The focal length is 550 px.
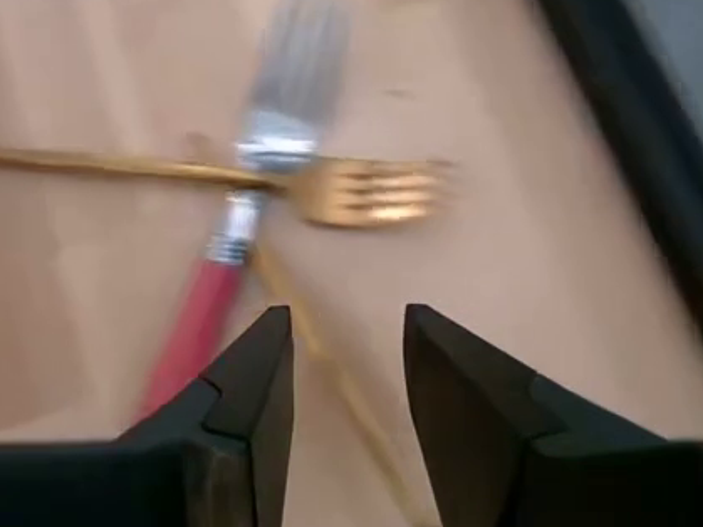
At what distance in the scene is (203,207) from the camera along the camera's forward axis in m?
0.188

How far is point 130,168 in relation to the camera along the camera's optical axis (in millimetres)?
187

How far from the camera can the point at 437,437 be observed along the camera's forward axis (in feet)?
0.291

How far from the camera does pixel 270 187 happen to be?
188mm

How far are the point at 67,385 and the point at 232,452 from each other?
0.145m

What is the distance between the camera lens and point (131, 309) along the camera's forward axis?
0.593 ft

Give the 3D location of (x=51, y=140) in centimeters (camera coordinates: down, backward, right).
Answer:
(-4.5, -18.8, -11.0)

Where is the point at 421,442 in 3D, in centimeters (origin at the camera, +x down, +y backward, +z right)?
(3.1, -9.7, 1.2)

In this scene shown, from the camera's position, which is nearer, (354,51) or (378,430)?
(378,430)

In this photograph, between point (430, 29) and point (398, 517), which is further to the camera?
point (430, 29)

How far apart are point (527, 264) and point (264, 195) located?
0.092 metres

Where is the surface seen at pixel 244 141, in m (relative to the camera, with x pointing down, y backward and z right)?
(-0.043, -0.191, -0.038)

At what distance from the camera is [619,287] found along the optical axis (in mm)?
192

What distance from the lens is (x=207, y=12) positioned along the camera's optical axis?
20.0 centimetres

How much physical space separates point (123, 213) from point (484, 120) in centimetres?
13.2

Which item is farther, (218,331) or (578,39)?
(578,39)

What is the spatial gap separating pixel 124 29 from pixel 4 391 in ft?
0.454

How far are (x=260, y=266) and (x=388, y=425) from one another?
0.219 feet

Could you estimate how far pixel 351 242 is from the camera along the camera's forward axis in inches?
7.43

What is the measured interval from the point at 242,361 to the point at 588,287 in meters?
0.146

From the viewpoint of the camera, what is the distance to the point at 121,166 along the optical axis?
186 mm
